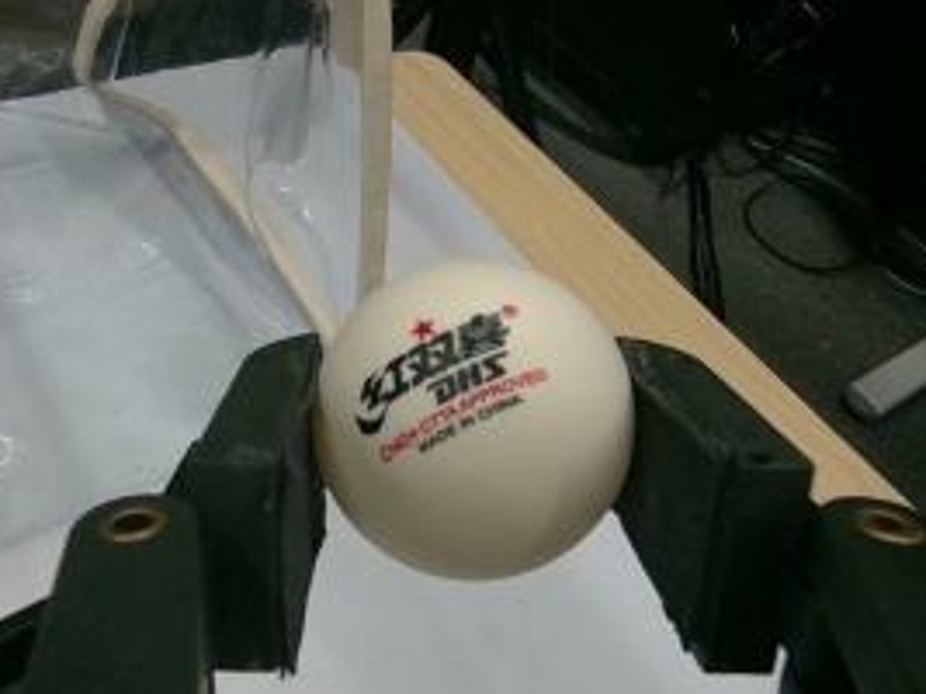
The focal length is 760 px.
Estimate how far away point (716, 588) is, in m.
0.076
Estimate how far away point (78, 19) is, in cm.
36.9
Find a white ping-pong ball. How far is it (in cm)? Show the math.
Pixel: (473, 414)
Opposite edges: (473, 261), (473, 577)
Apparent size = 577 - 261 = 316 px
Physical size ~ 3.8 cm
Depth = focal length * physical size / apparent size = 760 * 3.8 / 316 = 9.1 cm
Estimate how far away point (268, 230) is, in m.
0.394
